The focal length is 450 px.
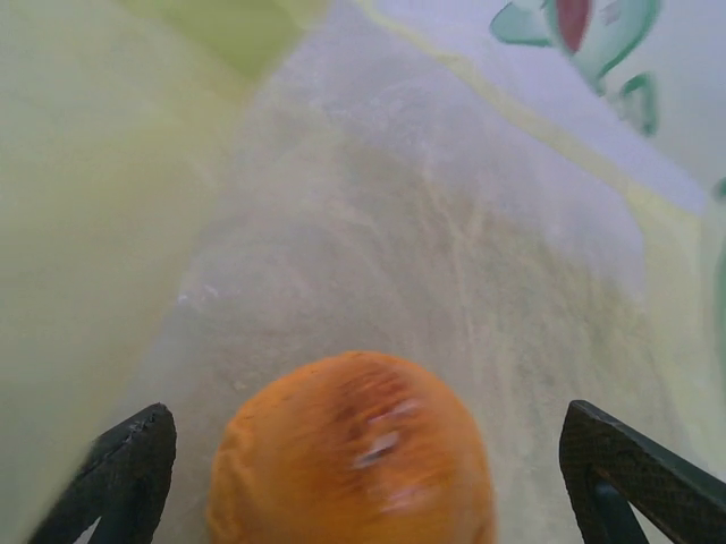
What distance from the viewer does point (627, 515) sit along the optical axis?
0.262 feet

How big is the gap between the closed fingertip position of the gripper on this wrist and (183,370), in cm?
6.7

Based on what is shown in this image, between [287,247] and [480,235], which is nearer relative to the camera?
[287,247]

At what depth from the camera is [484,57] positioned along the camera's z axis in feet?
1.02

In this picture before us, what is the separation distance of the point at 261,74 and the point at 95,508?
0.19 m

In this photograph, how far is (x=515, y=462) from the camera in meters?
0.16

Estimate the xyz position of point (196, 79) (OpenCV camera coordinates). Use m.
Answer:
(-0.072, -0.085, 0.193)

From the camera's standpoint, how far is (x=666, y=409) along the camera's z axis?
0.672 feet

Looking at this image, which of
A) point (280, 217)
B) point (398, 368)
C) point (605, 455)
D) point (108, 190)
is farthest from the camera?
point (280, 217)

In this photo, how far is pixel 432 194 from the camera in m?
0.22

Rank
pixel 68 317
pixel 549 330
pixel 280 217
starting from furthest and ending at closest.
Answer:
pixel 549 330, pixel 280 217, pixel 68 317

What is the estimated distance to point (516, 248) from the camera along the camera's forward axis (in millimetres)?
220

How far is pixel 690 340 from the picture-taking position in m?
0.24

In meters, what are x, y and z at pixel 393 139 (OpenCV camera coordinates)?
(0.016, -0.068, 0.224)

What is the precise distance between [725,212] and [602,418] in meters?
0.36

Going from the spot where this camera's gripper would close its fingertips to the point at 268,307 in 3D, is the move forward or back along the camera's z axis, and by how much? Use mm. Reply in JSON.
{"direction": "forward", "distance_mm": 59}

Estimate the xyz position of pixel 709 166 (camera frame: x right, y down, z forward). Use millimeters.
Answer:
(293, -91, 370)

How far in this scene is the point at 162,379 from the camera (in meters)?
0.13

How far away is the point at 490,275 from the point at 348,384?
0.13 meters

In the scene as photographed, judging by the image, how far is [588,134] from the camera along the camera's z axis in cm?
31.3

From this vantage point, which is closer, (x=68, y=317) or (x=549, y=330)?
(x=68, y=317)

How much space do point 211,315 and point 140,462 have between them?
6.8 cm

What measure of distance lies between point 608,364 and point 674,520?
6.31 inches

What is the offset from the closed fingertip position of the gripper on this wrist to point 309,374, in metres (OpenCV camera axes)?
(-0.013, -0.010, 0.006)

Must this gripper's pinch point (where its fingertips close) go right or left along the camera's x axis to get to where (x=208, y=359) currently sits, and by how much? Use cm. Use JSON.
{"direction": "left", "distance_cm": 4.9}

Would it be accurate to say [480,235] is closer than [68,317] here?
No

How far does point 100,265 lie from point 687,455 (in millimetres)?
249
